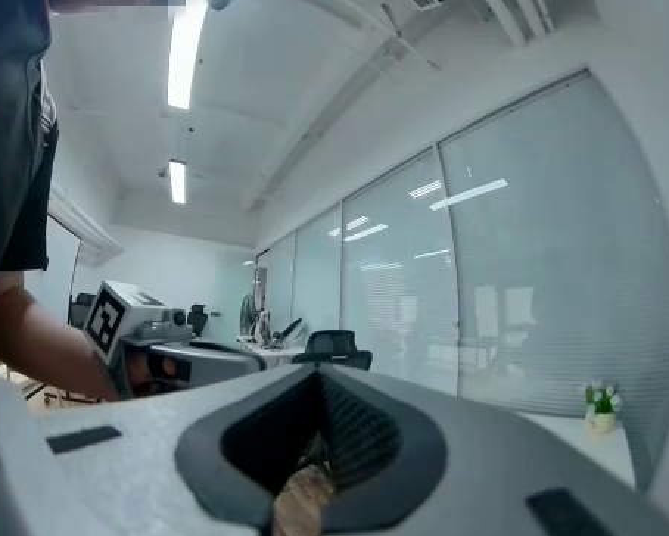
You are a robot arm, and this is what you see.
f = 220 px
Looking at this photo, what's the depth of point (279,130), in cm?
243.2
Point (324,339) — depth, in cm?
132.9
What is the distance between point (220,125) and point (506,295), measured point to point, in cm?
319.5
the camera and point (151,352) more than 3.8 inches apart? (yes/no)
Yes
